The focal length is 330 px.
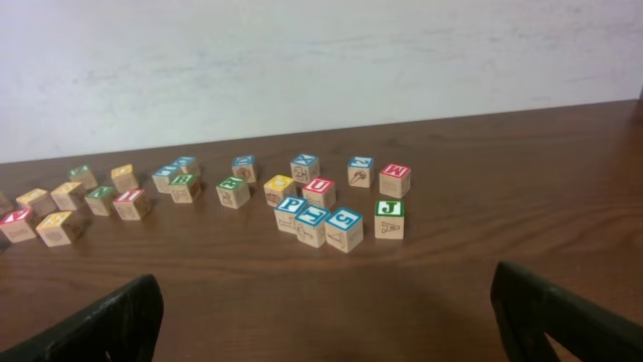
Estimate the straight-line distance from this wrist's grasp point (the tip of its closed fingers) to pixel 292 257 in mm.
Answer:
254

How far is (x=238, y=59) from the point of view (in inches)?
21.96

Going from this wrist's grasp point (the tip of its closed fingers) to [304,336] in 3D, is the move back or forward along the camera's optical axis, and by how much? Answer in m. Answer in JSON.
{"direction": "forward", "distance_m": 0.170}

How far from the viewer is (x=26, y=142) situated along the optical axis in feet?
2.102

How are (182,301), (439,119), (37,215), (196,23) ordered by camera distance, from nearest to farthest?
(182,301) → (37,215) → (196,23) → (439,119)

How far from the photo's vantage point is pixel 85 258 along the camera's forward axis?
378mm

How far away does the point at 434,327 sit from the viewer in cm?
25.9

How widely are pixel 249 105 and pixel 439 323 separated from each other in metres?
0.477

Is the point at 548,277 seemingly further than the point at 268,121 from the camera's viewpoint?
No

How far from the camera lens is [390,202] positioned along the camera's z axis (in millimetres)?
355

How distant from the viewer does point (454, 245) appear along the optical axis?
331 mm

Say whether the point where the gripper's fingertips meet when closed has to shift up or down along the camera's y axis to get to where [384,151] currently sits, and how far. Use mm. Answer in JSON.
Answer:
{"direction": "up", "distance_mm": 79}

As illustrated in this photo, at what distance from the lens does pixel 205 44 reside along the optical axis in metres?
0.546

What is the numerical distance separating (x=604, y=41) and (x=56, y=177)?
3.178 feet

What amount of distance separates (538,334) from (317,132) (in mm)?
556

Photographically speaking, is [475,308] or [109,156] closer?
[475,308]

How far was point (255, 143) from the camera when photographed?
60.3cm

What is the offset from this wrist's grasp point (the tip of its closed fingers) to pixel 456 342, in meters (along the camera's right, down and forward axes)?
(0.106, 0.089, 0.152)

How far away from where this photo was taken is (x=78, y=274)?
0.358 meters

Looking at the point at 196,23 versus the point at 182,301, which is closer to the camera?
the point at 182,301

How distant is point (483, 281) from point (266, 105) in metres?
0.453

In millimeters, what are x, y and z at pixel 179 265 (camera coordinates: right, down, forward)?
(-150, 94, 351)

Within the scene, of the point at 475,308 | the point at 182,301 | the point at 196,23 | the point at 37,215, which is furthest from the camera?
the point at 196,23

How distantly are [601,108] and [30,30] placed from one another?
0.984 meters

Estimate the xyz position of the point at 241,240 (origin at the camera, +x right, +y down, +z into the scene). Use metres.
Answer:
(-0.088, 0.071, 0.375)

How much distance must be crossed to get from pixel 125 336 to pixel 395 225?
0.290 m

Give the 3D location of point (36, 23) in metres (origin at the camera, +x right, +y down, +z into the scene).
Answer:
(-0.462, -0.255, 0.531)
